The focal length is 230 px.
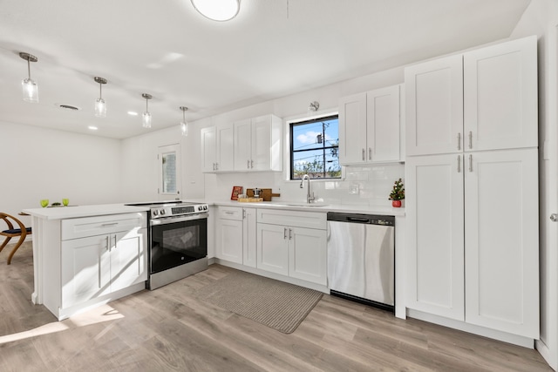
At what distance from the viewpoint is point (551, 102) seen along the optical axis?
1.49 metres

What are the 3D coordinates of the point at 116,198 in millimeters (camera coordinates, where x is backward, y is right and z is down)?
(-6676, -4694, 352)

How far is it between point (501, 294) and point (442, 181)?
921 mm

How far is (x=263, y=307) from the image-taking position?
2.29 metres

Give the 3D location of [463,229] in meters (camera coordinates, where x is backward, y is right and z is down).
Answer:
(-1.84, 1.47, 0.35)

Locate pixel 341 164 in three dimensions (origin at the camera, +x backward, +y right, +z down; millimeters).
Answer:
(-2750, 741, -259)

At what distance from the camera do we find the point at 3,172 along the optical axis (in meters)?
4.76

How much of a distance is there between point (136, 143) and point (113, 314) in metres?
5.19

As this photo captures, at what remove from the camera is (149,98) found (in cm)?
356

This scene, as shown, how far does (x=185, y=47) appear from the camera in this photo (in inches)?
88.8

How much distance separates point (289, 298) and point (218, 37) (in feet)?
8.73

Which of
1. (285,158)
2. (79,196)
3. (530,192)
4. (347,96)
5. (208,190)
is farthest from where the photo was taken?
(79,196)

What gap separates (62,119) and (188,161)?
2.62 m

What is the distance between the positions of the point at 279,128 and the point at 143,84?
6.31 feet

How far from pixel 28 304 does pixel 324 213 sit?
10.4 feet

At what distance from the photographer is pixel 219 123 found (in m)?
4.21

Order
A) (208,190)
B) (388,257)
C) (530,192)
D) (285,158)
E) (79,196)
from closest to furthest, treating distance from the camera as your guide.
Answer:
(530,192)
(388,257)
(285,158)
(208,190)
(79,196)

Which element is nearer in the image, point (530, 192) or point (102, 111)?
point (530, 192)

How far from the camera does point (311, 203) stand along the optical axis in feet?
10.3

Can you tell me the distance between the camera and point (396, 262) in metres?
2.12

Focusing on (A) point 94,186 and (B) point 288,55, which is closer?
(B) point 288,55

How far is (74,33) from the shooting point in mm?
2006

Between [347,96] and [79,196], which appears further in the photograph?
[79,196]
